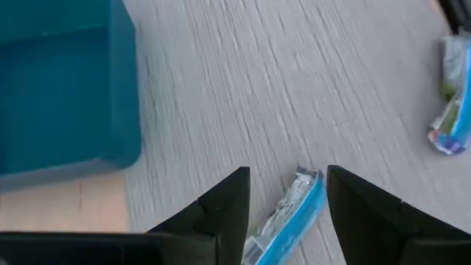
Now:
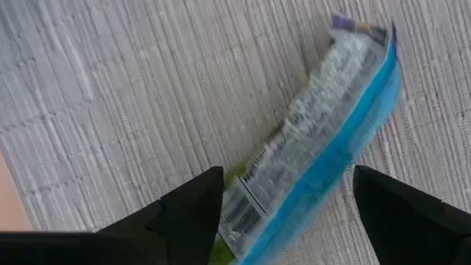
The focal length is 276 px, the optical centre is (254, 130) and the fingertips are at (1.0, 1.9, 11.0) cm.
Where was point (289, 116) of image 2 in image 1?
[278, 206]
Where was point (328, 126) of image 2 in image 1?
[293, 209]
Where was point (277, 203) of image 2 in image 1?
[271, 246]
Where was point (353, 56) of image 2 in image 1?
[304, 182]
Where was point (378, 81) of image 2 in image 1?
[313, 193]
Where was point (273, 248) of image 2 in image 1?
out of view
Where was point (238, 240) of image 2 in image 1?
out of view
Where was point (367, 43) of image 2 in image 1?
[309, 178]
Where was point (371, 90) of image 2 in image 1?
[312, 196]
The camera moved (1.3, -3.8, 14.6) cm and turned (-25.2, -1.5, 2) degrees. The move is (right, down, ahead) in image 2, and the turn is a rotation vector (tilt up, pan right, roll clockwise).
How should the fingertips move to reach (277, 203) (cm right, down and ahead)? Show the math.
Same point in image 1: (271, 246)
Lens distortion: small
With the camera's turn undone = (271, 246) rotated by (25.2, 1.5, -2) degrees = (278, 118)
Disparity in y = 118 − 203 = -85 px
Pixels from centre = 118 − 130 = -12 px
Depth = (focal length × move down − pixels from centre × move ahead) ÷ disparity = (276 × (-3.8) − (-12) × 14.6) ÷ (-85) = (-1048.8 − (-175.2)) ÷ (-85) = -873.6 ÷ (-85) = 10.3 cm
Right of the camera = (x − centre x) × depth ÷ focal length = (277 − 254) × 10.3 ÷ 276 = 0.9 cm
Down from the camera = (y − centre y) × depth ÷ focal length = (203 − 130) × 10.3 ÷ 276 = 2.7 cm
Offset = (right, down, depth) − fingertips = (0.9, 2.7, 10.3) − (1.0, 1.9, 11.0) = (-0.1, 0.8, -0.7) cm
Between the fingers? yes
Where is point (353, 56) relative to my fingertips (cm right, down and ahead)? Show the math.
Same point in image 1: (304, 182)
Lens distortion: small
With the camera's turn undone = (304, 182) rotated by (25.2, 1.5, -2) degrees = (312, 56)
Disparity in x = 312 − 353 = -41 px
Pixels from centre = 312 − 254 = 58 px
Depth = (focal length × move right − pixels from centre × move ahead) ÷ disparity = (276 × 1.3 − 58 × 14.6) ÷ (-41) = (358.8 − 846.8) ÷ (-41) = -488 ÷ (-41) = 11.9 cm
Right of the camera = (x − centre x) × depth ÷ focal length = (353 − 254) × 11.9 ÷ 276 = 4.3 cm
Down from the camera = (y − centre y) × depth ÷ focal length = (56 − 130) × 11.9 ÷ 276 = -3.2 cm
Offset = (right, down, depth) − fingertips = (4.3, -3.2, 11.9) − (1.0, 1.9, 11.0) = (3.3, -5.1, 0.9) cm
Between the fingers? no
